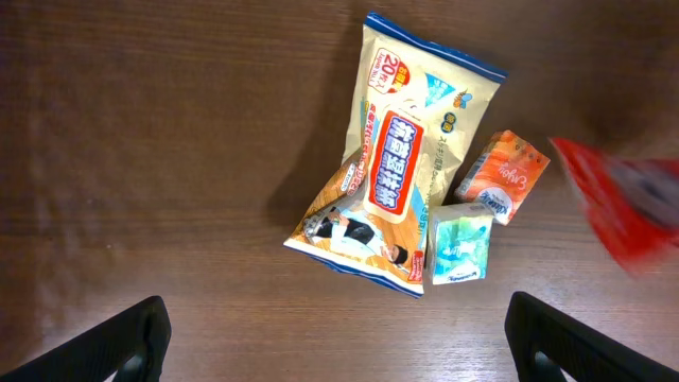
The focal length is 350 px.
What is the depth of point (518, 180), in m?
0.318
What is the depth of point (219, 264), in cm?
33.0
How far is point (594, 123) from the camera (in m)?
0.348
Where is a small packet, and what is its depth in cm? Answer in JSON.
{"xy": [460, 224], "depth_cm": 30.1}
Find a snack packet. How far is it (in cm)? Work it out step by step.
Position in the image: (425, 89)
Edge pixels: (350, 272), (436, 44)
Apparent span = sqrt((436 - 350)^2 + (272 - 44)^2) = 244 px
True span ≈ 21.6 cm
Depth = focal length * true span / apparent span = 350 * 21.6 / 244 = 31.0 cm
